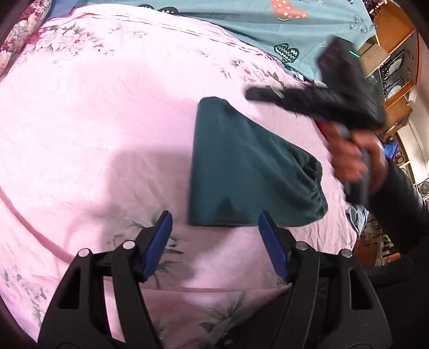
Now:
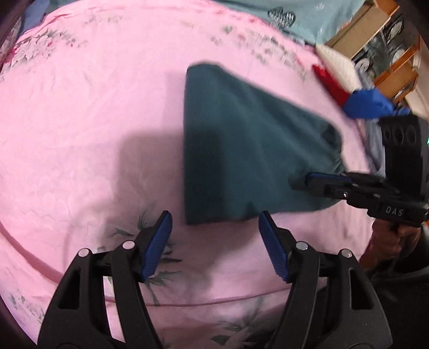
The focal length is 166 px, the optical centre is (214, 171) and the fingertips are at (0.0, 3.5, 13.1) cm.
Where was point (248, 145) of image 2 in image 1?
[243, 169]
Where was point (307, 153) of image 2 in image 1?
[289, 179]
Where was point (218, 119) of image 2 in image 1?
[221, 145]
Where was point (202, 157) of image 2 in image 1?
[206, 174]
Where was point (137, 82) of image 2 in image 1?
[156, 102]
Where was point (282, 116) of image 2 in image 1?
[271, 149]
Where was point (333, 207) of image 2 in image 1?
[309, 226]
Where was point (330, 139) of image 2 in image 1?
[307, 171]
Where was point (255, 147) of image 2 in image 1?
[248, 171]
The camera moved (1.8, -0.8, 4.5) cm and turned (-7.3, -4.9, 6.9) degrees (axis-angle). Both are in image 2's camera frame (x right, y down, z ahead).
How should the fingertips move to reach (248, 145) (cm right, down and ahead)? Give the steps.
Same point in image 1: (243, 169)
Lens distortion: small
With the camera's turn undone = (243, 169) rotated by (7.3, 4.9, -6.9) degrees = (257, 143)
Parallax in x = 257 − 248 = 9 px, too small to triangulate
Depth ≈ 16.7 cm
Right of the camera ≈ 3.6 cm
Down from the camera ≈ -2.6 cm
Offset = (right, down, depth) − fingertips = (3.6, -2.6, 16.7) − (0.0, 3.5, 13.1) = (3.6, -6.1, 3.6) cm
Between the fingers? no
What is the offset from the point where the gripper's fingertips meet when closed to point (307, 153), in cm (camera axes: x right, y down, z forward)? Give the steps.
Same point in image 1: (289, 179)
Lens distortion: too large to triangulate
Depth ≈ 19.4 cm
Right of the camera ≈ 12.4 cm
Down from the camera ≈ -2.4 cm
Offset = (right, down, depth) − fingertips = (12.4, -2.4, 19.4) − (0.0, 3.5, 13.1) = (12.4, -5.9, 6.3) cm
Between the fingers? no
